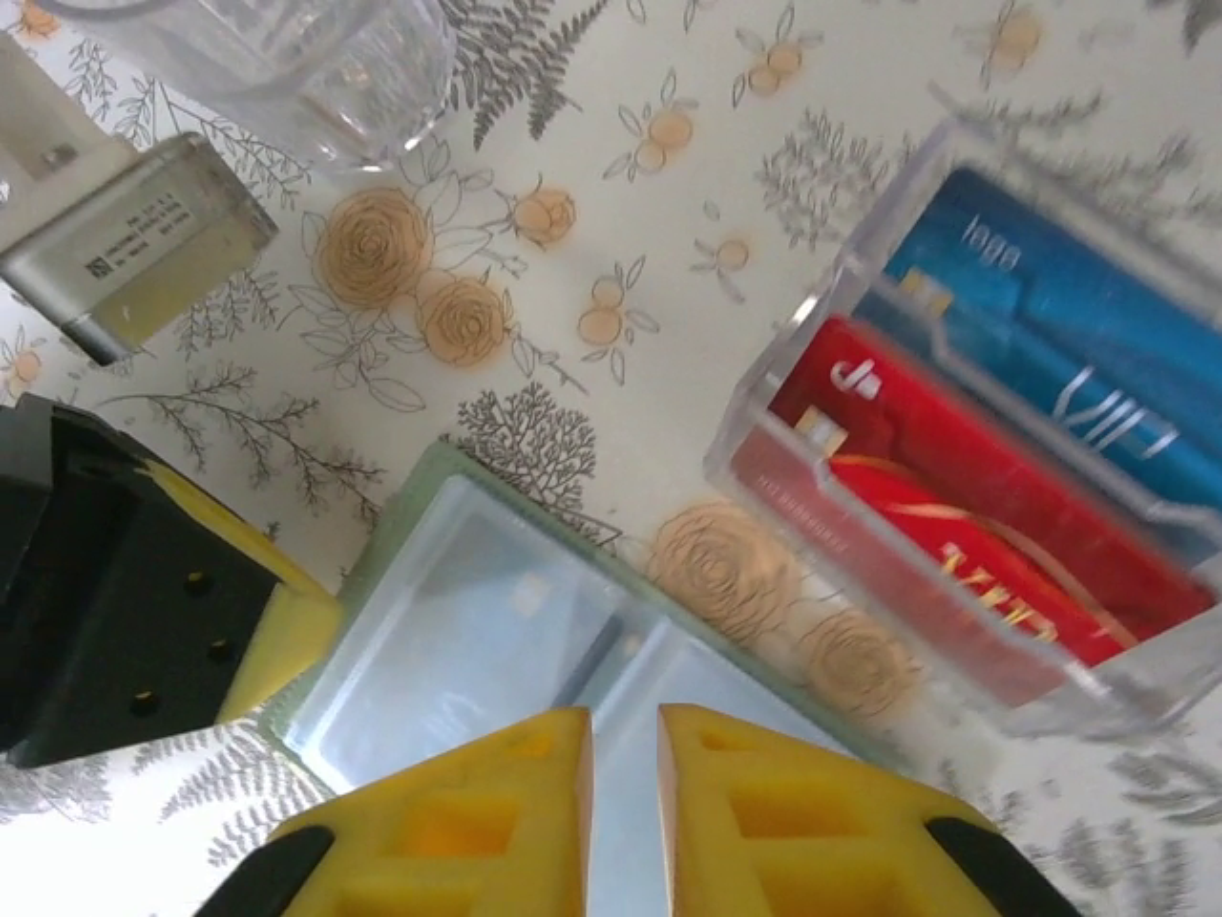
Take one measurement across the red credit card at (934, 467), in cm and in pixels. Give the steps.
True size ≈ 8.8 cm
Edges: (799, 363), (1153, 635)
Size in pixels = √((1153 − 799)² + (635 − 363)²) = 446 px
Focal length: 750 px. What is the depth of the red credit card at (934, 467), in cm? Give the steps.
Depth = focal length × true size ÷ size in pixels = 750 × 8.8 ÷ 446 = 14.8 cm
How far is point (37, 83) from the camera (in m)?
0.136
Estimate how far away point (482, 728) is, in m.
0.201
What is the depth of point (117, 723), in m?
0.153
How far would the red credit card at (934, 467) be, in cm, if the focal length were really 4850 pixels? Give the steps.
Depth = focal length × true size ÷ size in pixels = 4850 × 8.8 ÷ 446 = 95.7 cm
